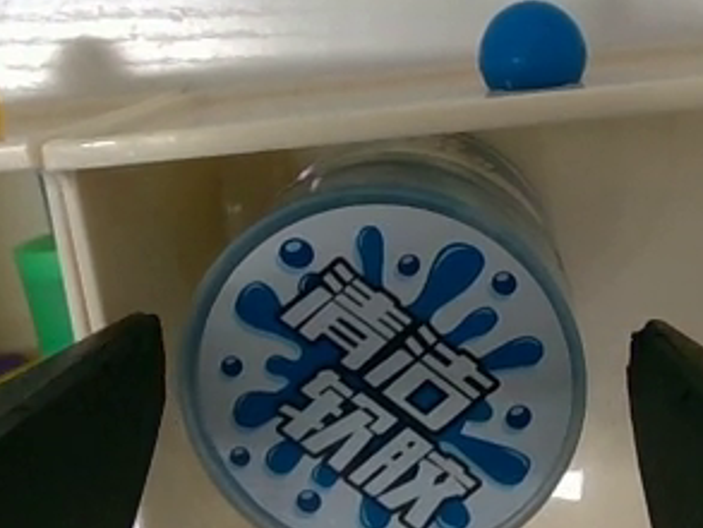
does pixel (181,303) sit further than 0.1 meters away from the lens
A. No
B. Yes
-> B. Yes
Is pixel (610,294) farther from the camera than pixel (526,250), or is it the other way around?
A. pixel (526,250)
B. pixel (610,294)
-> B. pixel (610,294)
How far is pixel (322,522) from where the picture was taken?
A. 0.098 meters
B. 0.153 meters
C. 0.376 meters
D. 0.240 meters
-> B. 0.153 meters
